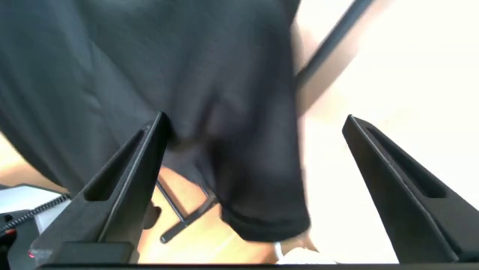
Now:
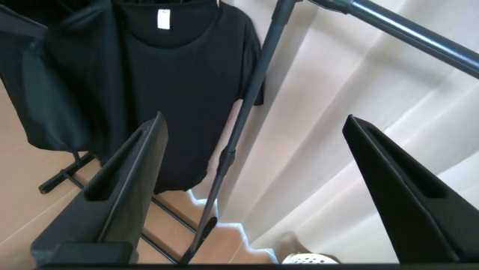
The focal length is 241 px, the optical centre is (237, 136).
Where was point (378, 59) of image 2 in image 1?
out of view
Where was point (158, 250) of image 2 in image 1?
[168, 200]
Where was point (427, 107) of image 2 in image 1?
out of view
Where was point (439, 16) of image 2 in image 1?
out of view
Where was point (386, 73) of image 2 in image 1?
out of view
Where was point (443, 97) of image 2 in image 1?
out of view
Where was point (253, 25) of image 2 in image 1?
out of view
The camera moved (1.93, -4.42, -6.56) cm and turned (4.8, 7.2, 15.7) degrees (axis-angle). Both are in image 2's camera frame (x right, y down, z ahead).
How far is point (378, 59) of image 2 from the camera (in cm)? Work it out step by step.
In image 1: out of view, so can't triangulate
Estimated depth ≈ 47.3 cm
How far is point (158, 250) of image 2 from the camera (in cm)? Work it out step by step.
In image 1: (168, 200)
Lens distortion: small
Without the rotation = (168, 200) rotated by (-4.8, -7.2, -15.7) degrees = (156, 247)
Disparity in y = 247 - 250 = -3 px, too small to triangulate
Estimated depth ≈ 110.3 cm
